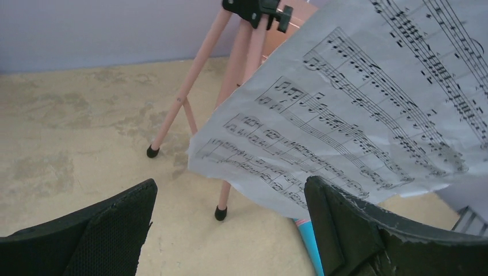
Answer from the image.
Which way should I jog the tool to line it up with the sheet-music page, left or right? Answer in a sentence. In the photo, the sheet-music page is found to the right of the gripper.
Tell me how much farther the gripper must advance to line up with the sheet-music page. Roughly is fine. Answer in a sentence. Along the gripper's pointing direction, the sheet-music page lies ahead of the fingertips by 5 cm.
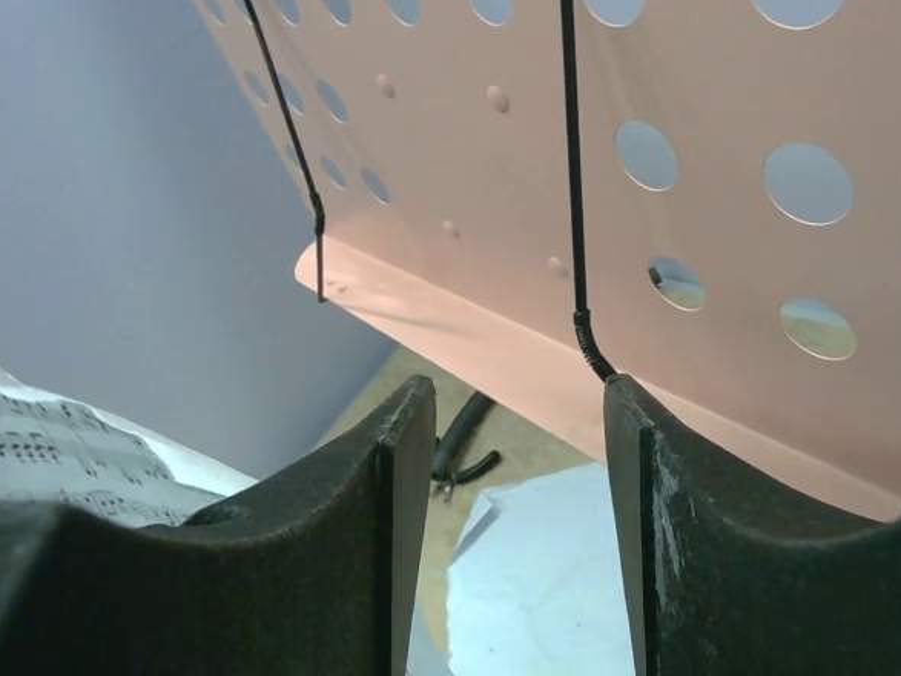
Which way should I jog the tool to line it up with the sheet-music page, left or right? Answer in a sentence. In the photo, the sheet-music page is found to the left of the gripper.
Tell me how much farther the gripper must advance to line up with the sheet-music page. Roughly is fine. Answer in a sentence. Along the gripper's pointing direction, the sheet-music page lies ahead of the fingertips by 3 cm.
